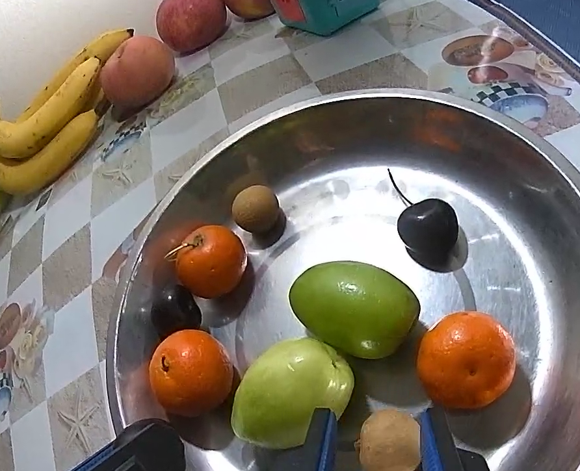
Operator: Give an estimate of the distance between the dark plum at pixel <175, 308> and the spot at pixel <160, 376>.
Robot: 3.5 cm
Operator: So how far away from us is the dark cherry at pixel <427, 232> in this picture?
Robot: 16.5 cm
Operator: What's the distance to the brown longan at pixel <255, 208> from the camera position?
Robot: 20.5 cm
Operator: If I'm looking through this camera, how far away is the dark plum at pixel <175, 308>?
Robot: 18.7 cm
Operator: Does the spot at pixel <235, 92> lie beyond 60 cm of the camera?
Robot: no
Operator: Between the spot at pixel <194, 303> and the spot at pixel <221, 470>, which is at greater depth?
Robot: the spot at pixel <194, 303>
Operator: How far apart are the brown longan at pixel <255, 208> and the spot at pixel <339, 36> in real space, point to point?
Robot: 18.7 cm
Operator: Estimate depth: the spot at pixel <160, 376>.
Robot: 16.2 cm
